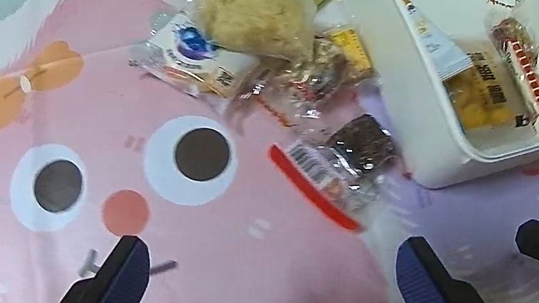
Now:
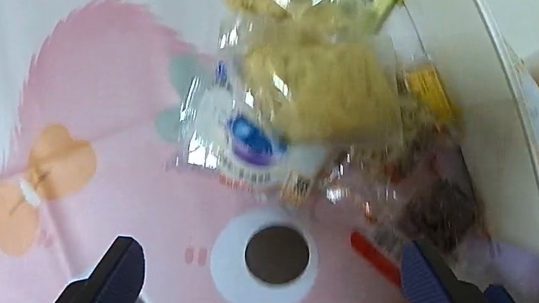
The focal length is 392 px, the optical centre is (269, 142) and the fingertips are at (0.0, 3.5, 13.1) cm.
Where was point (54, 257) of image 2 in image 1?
[23, 131]
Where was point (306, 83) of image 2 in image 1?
[235, 3]
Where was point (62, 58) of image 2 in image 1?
[79, 4]
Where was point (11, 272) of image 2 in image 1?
out of view
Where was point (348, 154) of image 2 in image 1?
[272, 74]
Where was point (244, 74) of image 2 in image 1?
[195, 1]
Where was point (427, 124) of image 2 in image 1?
[340, 56]
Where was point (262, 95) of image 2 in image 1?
[203, 9]
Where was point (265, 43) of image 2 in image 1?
out of view
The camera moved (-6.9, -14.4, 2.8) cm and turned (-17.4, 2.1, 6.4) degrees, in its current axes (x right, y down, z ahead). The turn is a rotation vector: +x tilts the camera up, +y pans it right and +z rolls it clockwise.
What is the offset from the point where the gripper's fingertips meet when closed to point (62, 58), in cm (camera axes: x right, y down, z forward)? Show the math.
In image 1: (79, 4)
Lens distortion: too large to triangulate
Depth ≈ 24.2 cm
Right of the camera ≈ -14.4 cm
Down from the camera ≈ -5.8 cm
Offset = (right, down, depth) - fingertips = (-14.4, -5.8, 24.2) - (0.0, 3.5, 13.1) = (-14.4, -9.3, 11.1) cm
Would the fingertips close on that exact spot? no
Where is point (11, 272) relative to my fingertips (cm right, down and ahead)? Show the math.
In image 1: out of view, so can't triangulate
Depth ≈ 22.1 cm
Right of the camera ≈ -18.2 cm
Down from the camera ≈ 9.2 cm
Offset = (right, down, depth) - fingertips = (-18.2, 9.2, 22.1) - (0.0, 3.5, 13.1) = (-18.2, 5.7, 9.0) cm
Would the fingertips close on that exact spot? no
